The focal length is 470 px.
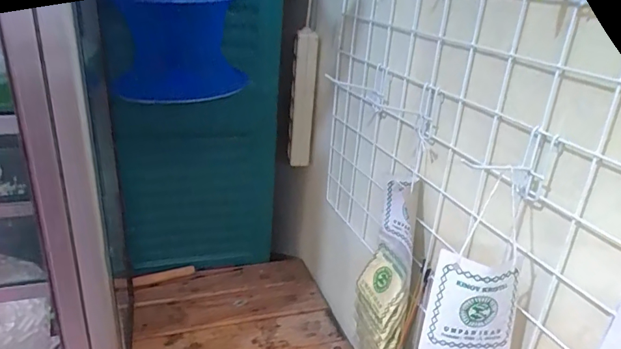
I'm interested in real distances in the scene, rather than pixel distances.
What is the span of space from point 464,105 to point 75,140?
1.603 ft

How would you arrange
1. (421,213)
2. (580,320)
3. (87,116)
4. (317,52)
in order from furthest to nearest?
1. (317,52)
2. (421,213)
3. (87,116)
4. (580,320)

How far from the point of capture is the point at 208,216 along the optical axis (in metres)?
0.979

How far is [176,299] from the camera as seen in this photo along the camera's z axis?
928mm

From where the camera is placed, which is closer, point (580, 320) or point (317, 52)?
point (580, 320)

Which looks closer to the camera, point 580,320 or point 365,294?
point 580,320

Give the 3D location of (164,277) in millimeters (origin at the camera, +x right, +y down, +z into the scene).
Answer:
(-306, 216, 981)

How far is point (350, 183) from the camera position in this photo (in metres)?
0.853

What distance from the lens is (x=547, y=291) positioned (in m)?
0.450

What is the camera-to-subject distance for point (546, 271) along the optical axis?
0.443 m

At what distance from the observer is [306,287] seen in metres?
0.985

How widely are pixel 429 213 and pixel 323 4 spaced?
479mm

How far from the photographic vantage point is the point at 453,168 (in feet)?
1.873

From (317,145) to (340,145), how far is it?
14.6 centimetres

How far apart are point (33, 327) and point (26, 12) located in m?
0.449

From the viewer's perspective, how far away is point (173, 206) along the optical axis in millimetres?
951

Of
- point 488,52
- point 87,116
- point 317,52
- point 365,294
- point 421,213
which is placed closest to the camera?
point 488,52

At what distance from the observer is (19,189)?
72.4cm

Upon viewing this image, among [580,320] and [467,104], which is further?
[467,104]

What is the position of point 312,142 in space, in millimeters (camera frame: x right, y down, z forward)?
(4, -70, 1040)

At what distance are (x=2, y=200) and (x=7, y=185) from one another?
2.4cm

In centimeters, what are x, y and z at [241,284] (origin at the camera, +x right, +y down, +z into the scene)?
(-14.4, 23.1, 98.4)

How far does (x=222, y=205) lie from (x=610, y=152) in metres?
0.741
